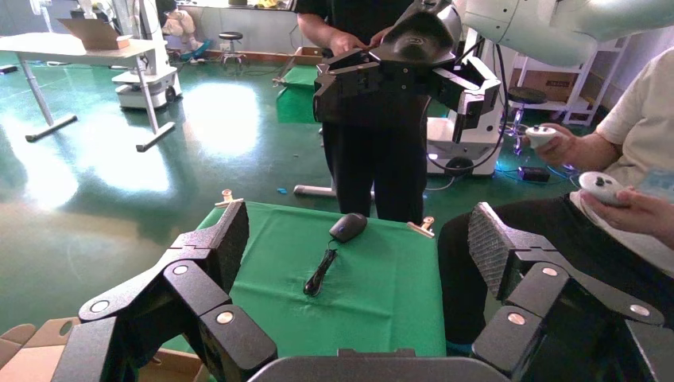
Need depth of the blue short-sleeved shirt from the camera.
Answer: I don't see the blue short-sleeved shirt anywhere in the frame.
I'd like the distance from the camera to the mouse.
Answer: 0.80m.
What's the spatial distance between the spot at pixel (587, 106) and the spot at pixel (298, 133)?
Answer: 2.92m.
